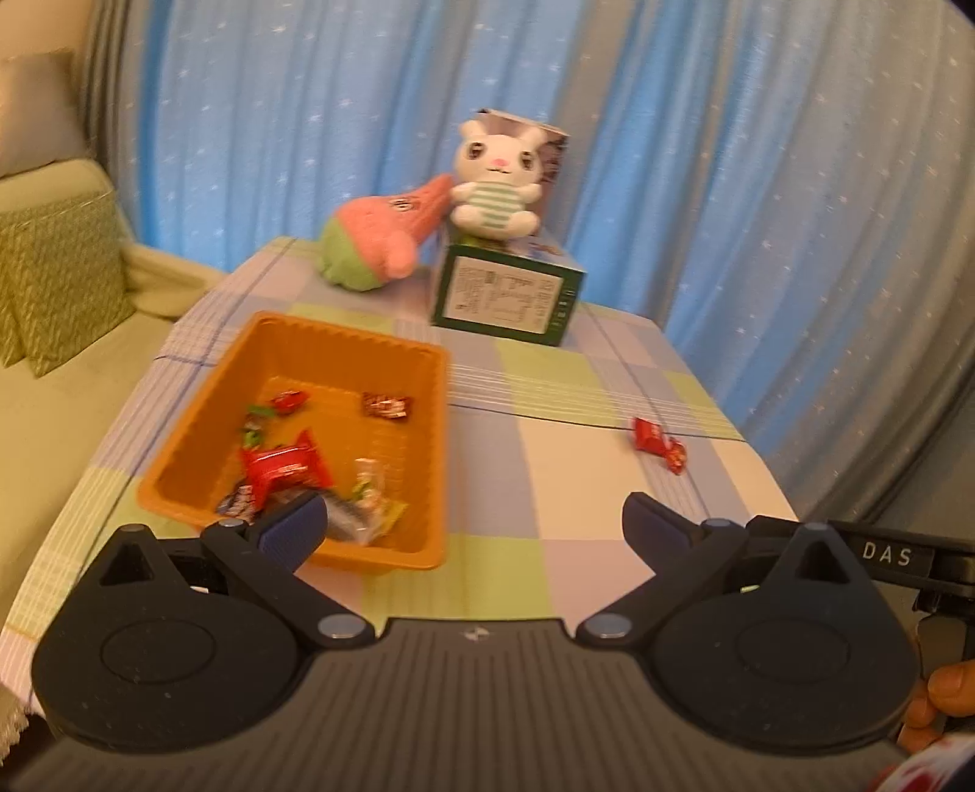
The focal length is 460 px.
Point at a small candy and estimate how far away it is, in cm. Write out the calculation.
Position in the image: (377, 405)
Endpoints: (362, 404), (410, 409)
Span in the image = √((410 − 362)² + (409 − 404)²) = 48 px
Actual span ≈ 5.1 cm
Depth = focal length × actual span ÷ span in the image = 460 × 5.1 ÷ 48 = 48.9 cm
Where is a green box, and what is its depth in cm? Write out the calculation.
Position in the image: (516, 290)
Endpoints: (435, 268), (579, 293)
Span in the image = √((579 − 435)² + (293 − 268)²) = 146 px
Actual span ≈ 21.5 cm
Depth = focal length × actual span ÷ span in the image = 460 × 21.5 ÷ 146 = 67.7 cm
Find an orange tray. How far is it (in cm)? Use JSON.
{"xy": [279, 353], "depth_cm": 46.3}
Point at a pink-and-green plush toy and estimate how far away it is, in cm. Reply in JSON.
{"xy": [373, 237], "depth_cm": 63.6}
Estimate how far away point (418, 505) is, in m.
0.340
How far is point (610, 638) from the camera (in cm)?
5.7
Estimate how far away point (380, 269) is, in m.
0.649
